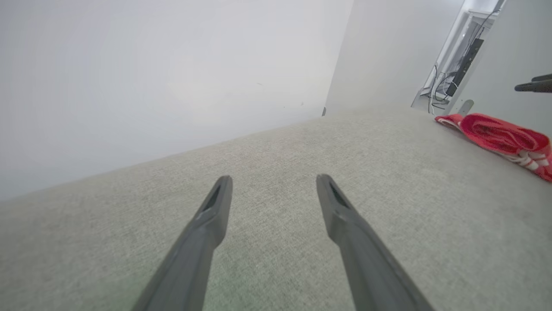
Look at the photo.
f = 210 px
- 3D dist the spot at pixel <76, 153> to the spot at pixel <230, 28>: 11.0 inches
- the spot at pixel <76, 153> depth from viewpoint: 10.8 inches
- the spot at pixel <77, 77> observed depth: 9.5 inches
- range the spot at pixel <190, 126> to the spot at pixel <295, 106>: 9.4 inches
